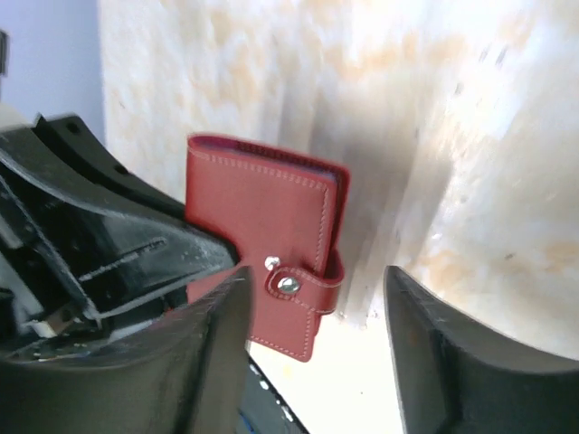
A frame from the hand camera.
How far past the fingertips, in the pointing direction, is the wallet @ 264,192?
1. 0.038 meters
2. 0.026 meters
1. 0.038 meters
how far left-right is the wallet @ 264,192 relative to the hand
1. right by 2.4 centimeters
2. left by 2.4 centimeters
2. left by 2.4 centimeters
